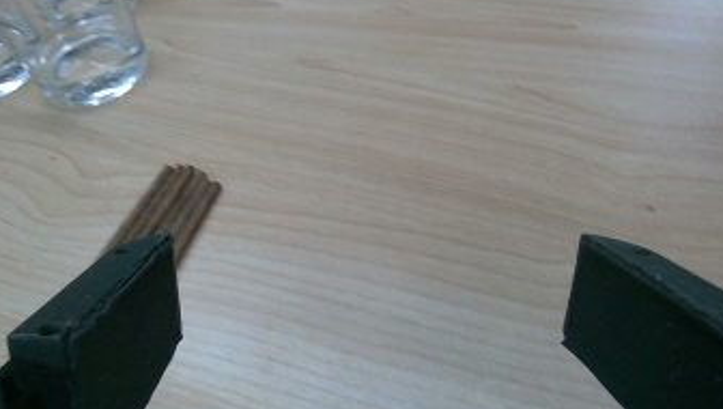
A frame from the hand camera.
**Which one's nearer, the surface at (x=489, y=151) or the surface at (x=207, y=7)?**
surface at (x=489, y=151)

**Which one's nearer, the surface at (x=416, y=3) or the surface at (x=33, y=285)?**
surface at (x=33, y=285)

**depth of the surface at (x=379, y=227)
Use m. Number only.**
0.193

